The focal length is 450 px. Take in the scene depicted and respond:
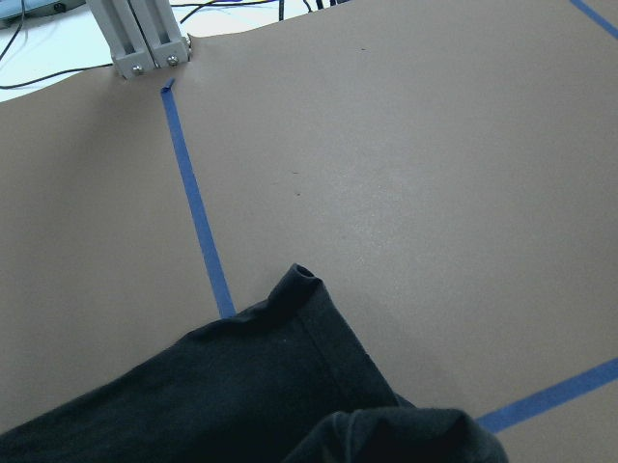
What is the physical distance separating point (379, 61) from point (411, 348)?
0.869ft

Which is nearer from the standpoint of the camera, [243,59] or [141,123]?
[141,123]

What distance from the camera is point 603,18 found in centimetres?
41.6

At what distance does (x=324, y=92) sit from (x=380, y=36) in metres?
0.092

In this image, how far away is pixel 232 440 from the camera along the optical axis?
23.5 cm

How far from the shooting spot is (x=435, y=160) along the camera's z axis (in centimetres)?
33.7

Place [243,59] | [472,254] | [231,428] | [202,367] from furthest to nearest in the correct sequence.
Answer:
[243,59], [472,254], [202,367], [231,428]

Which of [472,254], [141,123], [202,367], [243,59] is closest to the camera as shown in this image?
[202,367]

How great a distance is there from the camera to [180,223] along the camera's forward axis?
322 millimetres

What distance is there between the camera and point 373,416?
9.17 inches

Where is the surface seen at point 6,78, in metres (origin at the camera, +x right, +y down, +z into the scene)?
(-0.415, -0.207, 0.607)

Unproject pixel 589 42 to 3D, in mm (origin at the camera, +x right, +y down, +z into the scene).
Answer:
(251, -168, 399)

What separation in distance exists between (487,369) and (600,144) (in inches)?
8.05

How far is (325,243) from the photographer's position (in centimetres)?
30.4

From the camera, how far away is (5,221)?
33.3cm

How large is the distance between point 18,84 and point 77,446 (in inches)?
21.61

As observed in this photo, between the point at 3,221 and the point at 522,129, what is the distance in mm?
402

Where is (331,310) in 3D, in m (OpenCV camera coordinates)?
(0.013, 0.049, 0.274)

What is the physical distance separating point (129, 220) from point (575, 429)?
0.307m

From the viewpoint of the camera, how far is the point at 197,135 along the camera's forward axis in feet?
1.208

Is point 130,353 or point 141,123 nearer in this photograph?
point 130,353

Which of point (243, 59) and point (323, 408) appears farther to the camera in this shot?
point (243, 59)

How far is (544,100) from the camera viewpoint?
364 millimetres
